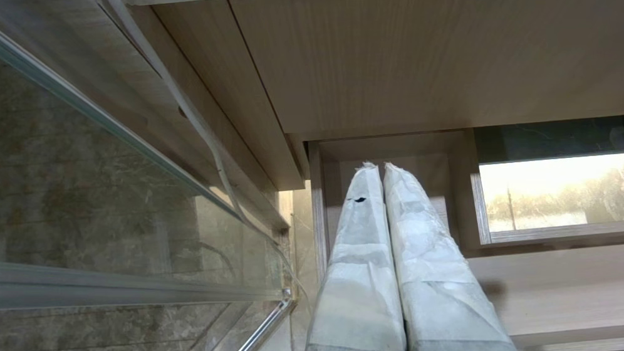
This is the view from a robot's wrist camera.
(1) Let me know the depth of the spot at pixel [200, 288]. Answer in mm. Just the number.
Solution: 459
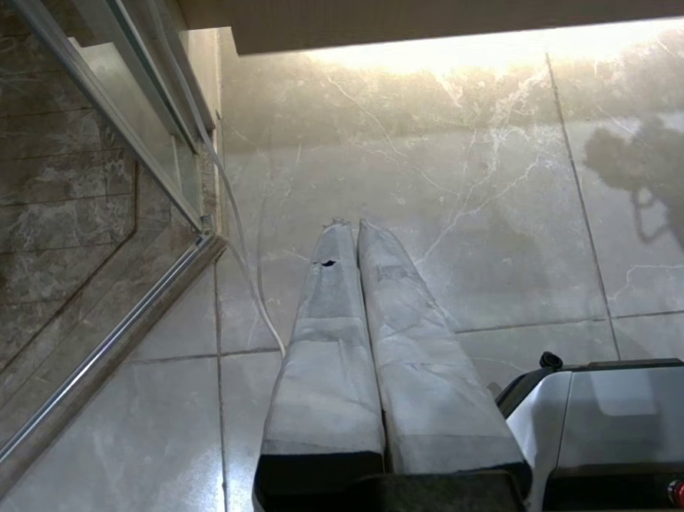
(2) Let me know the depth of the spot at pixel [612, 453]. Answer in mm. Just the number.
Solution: 483
